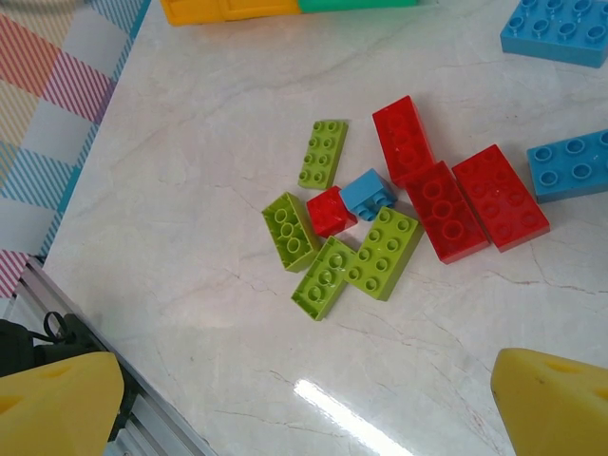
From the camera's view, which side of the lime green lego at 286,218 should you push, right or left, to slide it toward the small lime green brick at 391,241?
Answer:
left
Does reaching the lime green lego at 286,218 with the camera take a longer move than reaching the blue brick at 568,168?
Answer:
yes
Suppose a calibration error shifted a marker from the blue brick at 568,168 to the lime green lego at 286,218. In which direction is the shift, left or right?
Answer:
left
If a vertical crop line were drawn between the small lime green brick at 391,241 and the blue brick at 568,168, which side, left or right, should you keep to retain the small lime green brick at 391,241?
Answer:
left
